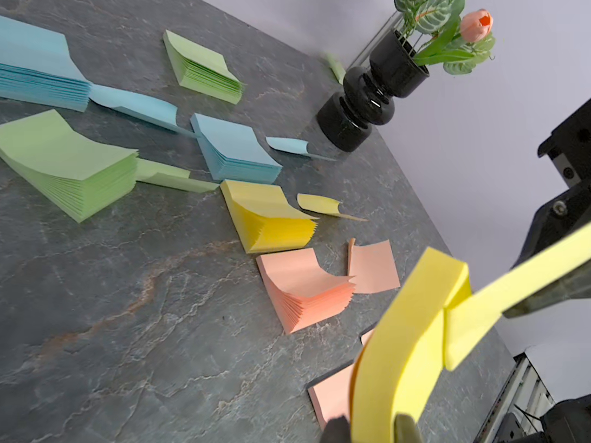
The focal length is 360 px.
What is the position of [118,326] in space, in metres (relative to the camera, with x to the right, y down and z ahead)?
(-0.113, 0.065, 0.263)

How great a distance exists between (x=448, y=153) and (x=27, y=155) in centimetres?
67.9

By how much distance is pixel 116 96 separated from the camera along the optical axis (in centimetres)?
36.3

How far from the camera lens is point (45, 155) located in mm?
292

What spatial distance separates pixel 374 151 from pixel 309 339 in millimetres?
472

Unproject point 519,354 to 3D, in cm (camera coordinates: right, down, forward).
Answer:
(45.1, 25.1, 66.3)

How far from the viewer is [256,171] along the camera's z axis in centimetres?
41.7

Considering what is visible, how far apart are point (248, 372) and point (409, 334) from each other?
0.231 metres

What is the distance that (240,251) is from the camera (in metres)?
0.362

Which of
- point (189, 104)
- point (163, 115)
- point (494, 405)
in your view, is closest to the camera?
point (163, 115)

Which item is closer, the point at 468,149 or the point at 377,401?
the point at 377,401

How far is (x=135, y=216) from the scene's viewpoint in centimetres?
31.9

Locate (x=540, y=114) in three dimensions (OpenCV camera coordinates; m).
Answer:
(0.463, -0.190, 0.625)

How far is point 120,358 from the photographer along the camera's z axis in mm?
252

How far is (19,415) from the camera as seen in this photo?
0.694 ft

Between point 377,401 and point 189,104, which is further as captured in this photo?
point 189,104

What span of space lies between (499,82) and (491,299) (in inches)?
28.66

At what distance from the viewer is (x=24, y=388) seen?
0.219m

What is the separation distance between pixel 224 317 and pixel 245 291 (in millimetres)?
34

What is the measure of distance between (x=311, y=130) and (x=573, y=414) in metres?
0.500

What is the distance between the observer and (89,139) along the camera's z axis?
31.8 cm

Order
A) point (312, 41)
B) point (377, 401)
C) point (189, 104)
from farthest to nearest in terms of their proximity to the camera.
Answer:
point (312, 41) → point (189, 104) → point (377, 401)

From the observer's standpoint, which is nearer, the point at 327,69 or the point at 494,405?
the point at 494,405
